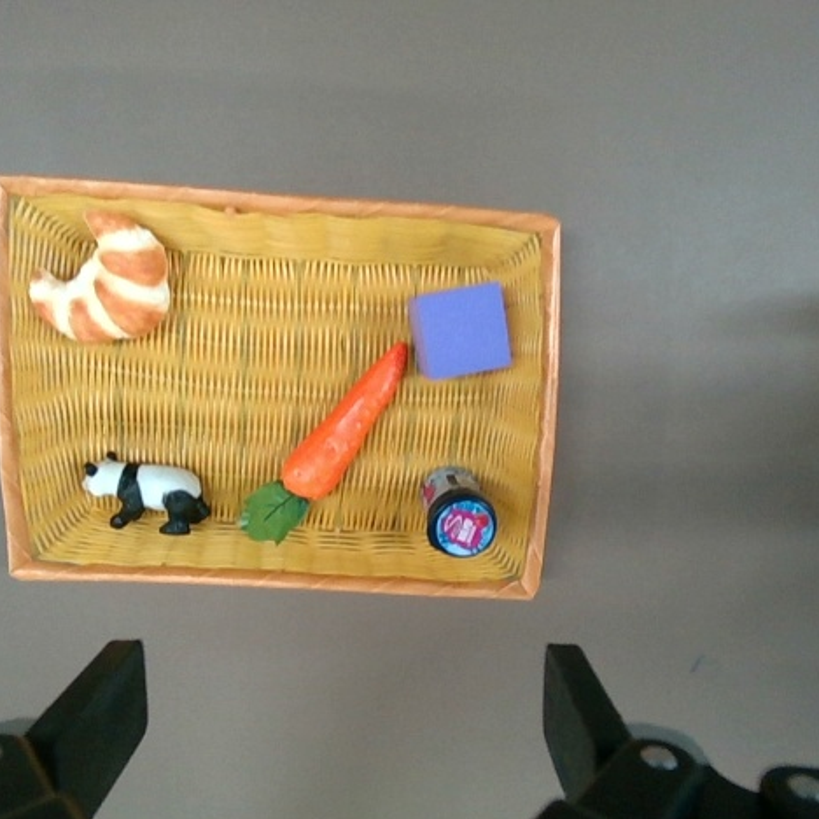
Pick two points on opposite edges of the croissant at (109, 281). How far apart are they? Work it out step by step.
True span ≈ 9.5 cm
Opposite edges: (65, 333), (151, 234)
Apparent span = √((151 − 65)² + (333 − 234)²) = 131 px
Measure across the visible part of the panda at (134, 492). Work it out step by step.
True span ≈ 9.2 cm
Opposite edges: (82, 486), (205, 502)
Apparent span = √((205 − 82)² + (502 − 486)²) = 124 px
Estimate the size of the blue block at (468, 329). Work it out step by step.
True span ≈ 6.7 cm
Opposite edges: (413, 339), (506, 323)
Apparent span = √((506 − 413)² + (339 − 323)²) = 94 px
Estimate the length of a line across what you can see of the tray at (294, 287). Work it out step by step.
True span ≈ 27.6 cm
Opposite edges: (260, 585), (275, 196)
Apparent span = √((275 − 260)² + (585 − 196)²) = 389 px
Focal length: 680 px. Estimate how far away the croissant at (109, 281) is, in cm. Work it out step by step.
Distance from the camera = focal length × true span / apparent span = 680 × 9.5 / 131 = 49.3 cm
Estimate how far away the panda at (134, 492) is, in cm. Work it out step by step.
Distance from the camera = focal length × true span / apparent span = 680 × 9.2 / 124 = 50.5 cm
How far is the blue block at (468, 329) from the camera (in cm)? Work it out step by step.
Distance from the camera = focal length × true span / apparent span = 680 × 6.7 / 94 = 48.5 cm
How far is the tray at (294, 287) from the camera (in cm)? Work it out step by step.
Distance from the camera = focal length × true span / apparent span = 680 × 27.6 / 389 = 48.2 cm
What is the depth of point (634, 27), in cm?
51.8
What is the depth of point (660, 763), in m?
0.102
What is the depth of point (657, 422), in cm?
56.8
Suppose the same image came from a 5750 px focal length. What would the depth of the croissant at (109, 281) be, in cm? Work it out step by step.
Distance from the camera = focal length × true span / apparent span = 5750 × 9.5 / 131 = 417.0 cm
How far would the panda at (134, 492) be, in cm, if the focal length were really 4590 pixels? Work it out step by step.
Distance from the camera = focal length × true span / apparent span = 4590 × 9.2 / 124 = 340.5 cm
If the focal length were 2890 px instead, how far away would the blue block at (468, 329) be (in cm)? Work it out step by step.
Distance from the camera = focal length × true span / apparent span = 2890 × 6.7 / 94 = 206.0 cm
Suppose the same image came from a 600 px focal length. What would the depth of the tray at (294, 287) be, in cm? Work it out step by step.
Distance from the camera = focal length × true span / apparent span = 600 × 27.6 / 389 = 42.6 cm
